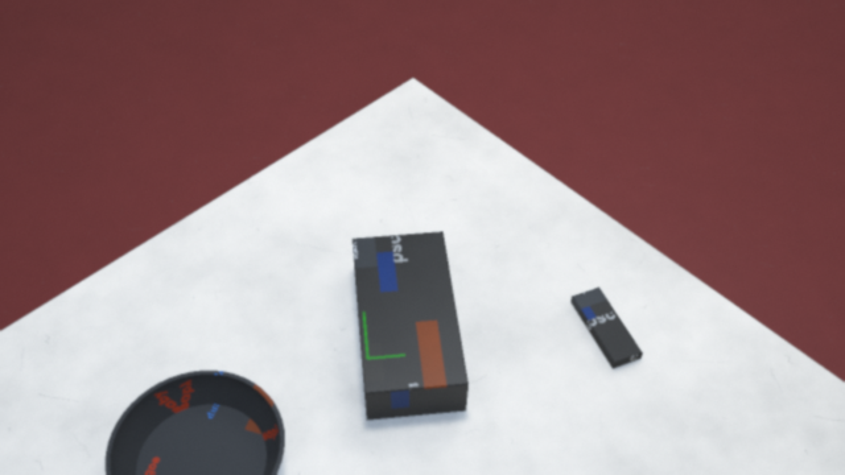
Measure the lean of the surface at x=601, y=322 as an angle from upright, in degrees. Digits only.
90

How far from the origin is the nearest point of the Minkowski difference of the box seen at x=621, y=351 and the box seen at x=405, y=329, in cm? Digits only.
8

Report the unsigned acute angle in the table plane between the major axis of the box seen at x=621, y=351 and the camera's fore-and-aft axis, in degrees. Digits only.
23

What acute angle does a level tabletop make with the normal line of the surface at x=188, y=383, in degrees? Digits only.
24

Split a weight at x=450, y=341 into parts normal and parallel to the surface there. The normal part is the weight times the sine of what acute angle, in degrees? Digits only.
90

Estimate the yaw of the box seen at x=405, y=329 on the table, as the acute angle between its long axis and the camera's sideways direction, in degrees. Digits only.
84

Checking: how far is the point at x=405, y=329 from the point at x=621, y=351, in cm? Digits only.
14

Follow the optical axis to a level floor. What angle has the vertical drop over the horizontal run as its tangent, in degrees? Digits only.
50

